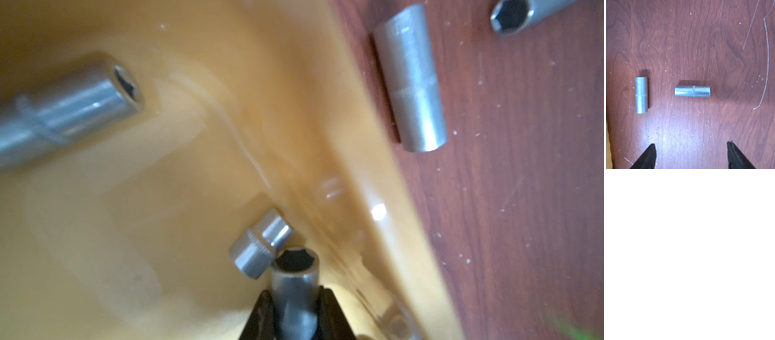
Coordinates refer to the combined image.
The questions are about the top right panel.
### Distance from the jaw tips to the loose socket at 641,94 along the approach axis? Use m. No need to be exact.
0.07 m or so.

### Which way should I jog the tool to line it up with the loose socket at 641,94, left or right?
Should be left.

